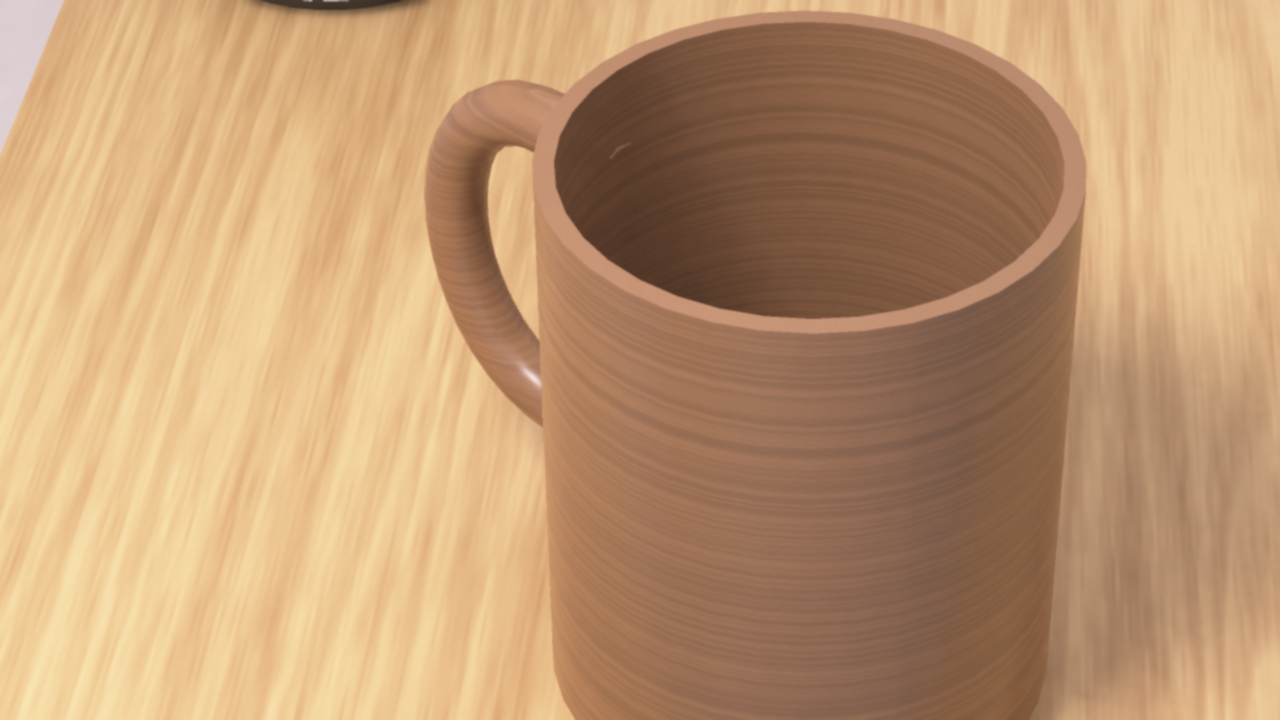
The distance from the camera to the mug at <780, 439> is 45.6 cm.
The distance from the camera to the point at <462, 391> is 57.9 cm.
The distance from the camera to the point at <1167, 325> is 59.0 cm.
